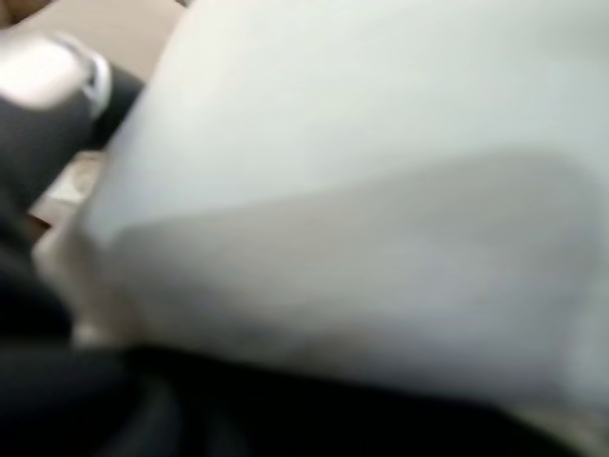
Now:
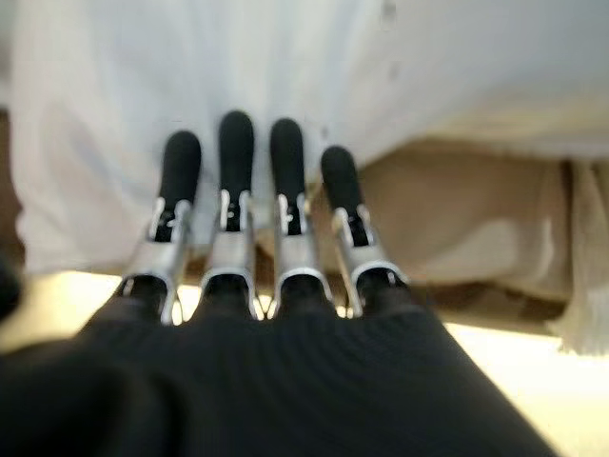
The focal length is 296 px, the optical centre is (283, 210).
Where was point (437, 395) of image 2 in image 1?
on the gripper
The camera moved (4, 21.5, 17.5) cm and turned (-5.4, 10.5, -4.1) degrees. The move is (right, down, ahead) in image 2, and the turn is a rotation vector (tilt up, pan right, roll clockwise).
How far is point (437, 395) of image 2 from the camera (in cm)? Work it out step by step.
Same point in image 1: it moves with the camera, so can't triangulate
Depth by eye ≈ 6.0 cm
